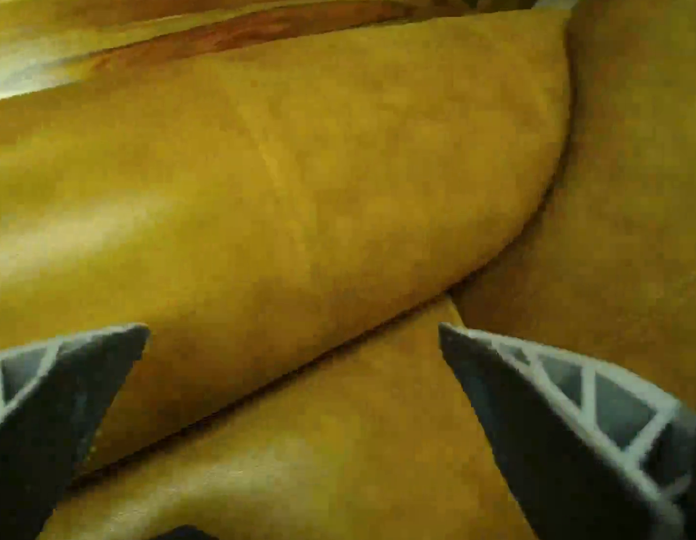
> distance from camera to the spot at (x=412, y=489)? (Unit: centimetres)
39
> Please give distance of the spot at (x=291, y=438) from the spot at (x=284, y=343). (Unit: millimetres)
93
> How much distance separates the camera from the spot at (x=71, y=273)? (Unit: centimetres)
23
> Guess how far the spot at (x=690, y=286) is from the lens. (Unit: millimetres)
369
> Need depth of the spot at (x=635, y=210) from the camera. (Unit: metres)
0.39
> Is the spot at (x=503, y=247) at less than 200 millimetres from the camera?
No.
